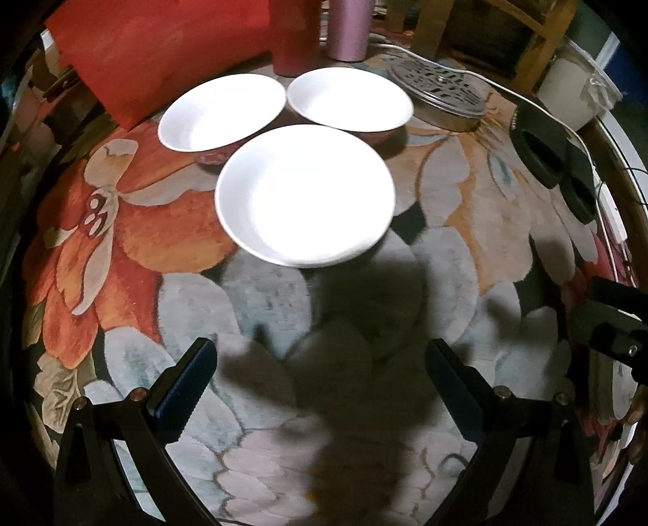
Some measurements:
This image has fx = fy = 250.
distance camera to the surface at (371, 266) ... 7.2 in
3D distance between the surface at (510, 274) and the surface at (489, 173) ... 4.9 in
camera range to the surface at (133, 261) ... 6.8 in
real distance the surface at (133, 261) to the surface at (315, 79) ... 9.5 in
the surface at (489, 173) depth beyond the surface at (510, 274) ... 1.5 in
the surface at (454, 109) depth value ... 8.2 in
